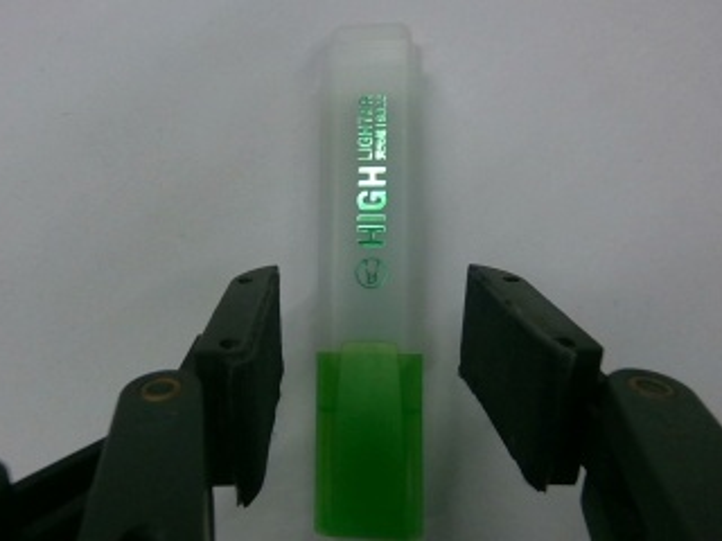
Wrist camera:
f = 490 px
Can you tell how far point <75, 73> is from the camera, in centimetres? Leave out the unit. 14.1
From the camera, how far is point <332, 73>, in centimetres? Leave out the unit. 12.5
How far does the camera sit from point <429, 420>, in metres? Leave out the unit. 0.122
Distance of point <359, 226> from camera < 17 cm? yes
